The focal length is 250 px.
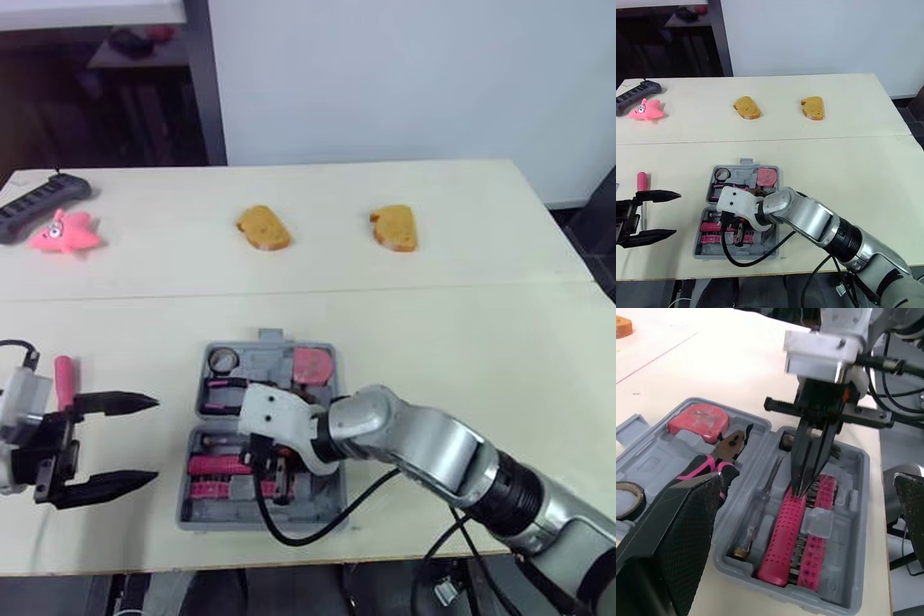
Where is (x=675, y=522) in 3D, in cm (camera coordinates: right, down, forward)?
(-2.3, 1.5, 6.3)

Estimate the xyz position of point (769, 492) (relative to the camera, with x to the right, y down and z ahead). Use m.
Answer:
(-0.001, 0.030, 0.255)

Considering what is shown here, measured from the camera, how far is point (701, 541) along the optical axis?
7.9 cm

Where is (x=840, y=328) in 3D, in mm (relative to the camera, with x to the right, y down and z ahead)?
(59, -111, 207)

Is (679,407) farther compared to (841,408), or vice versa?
(679,407)

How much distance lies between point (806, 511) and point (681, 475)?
12.5 cm

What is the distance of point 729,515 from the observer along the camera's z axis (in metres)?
0.224

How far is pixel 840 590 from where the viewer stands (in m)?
0.200

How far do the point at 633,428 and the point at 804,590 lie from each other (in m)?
0.228

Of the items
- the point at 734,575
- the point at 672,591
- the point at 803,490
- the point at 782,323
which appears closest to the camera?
the point at 672,591

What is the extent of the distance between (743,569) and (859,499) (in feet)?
0.451

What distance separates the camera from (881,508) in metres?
0.271

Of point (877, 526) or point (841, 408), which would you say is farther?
point (877, 526)

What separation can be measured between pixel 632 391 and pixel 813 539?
31.1cm

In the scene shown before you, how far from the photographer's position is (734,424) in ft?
1.074

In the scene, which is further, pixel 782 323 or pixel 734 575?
pixel 782 323

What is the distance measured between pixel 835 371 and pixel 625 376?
34.9 centimetres

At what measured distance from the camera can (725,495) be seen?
0.241 metres

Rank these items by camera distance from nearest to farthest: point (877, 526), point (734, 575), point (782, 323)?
point (734, 575) < point (877, 526) < point (782, 323)

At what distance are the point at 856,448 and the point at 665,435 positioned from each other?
22.7cm

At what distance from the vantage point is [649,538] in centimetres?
5.9

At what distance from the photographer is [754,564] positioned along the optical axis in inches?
8.01

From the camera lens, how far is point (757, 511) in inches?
9.37
